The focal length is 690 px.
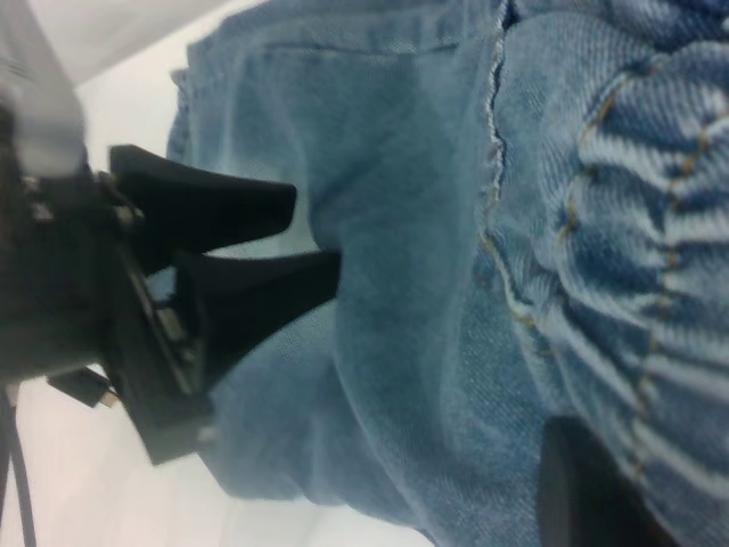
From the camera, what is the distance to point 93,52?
75.0 cm

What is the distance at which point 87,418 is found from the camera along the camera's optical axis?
62.8 centimetres

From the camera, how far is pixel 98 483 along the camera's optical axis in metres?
0.59

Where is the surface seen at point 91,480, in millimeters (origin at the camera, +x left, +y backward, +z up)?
(229, -602, -174)

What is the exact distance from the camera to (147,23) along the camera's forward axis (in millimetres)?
667

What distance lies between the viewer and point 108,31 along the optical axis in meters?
0.70

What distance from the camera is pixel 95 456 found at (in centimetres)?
60.3

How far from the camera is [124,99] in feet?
2.02

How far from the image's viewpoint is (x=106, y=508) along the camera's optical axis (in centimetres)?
57.0

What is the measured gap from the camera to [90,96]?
2.291ft
